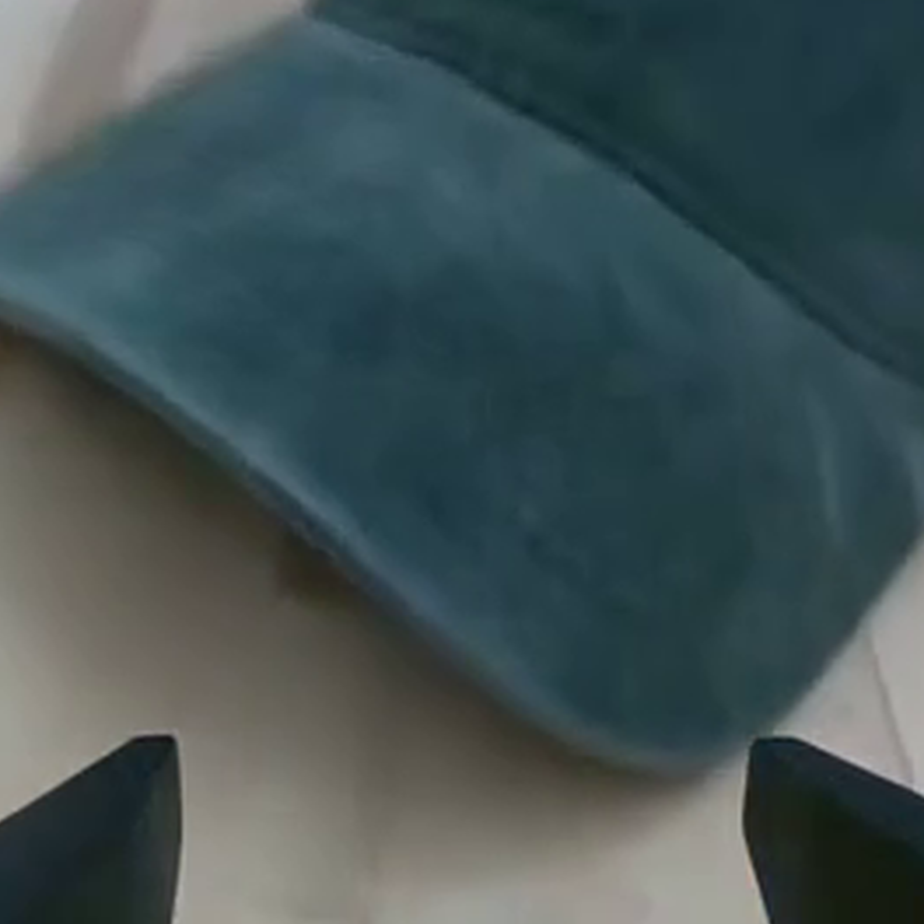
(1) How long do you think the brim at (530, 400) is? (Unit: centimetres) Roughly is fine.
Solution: Around 13 centimetres, longest side.
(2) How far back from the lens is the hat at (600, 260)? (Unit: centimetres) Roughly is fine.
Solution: Somewhere near 14 centimetres.
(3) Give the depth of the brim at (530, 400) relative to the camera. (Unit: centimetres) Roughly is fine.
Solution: That's 13 centimetres.
